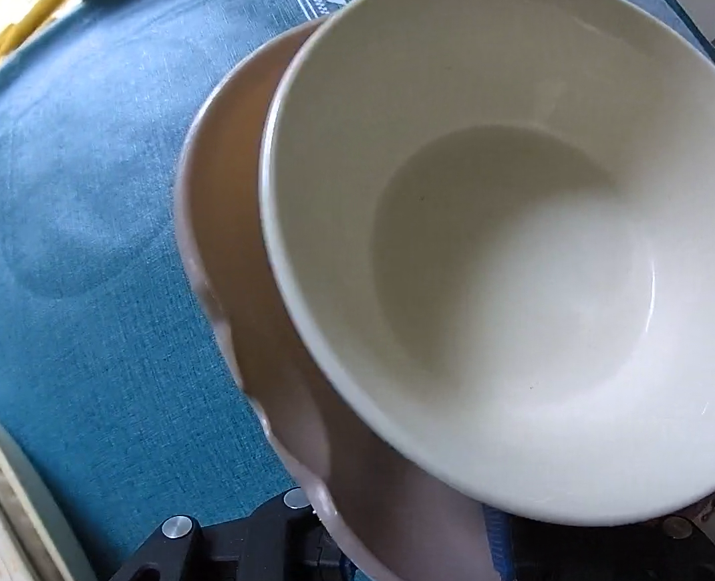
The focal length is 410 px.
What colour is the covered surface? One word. Blue
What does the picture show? A cream bowl rests on a pinkish-brown dish with a wavy rim, above a blue surface.
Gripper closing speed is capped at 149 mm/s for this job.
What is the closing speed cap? The closing speed cap is 149 mm/s.
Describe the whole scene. An empty, smooth cream bowl sits on a pinkish-brown dish with a wavy edge, over a blue textured surface. Black gripper parts with round silver fasteners show along the bottom. A pale-edged object is partly visible at the lower left, and something yellow is at the upper left.
Can you tell how far the cream bowl at [528, 241] is from the camera in millimetres? Just the number. 105
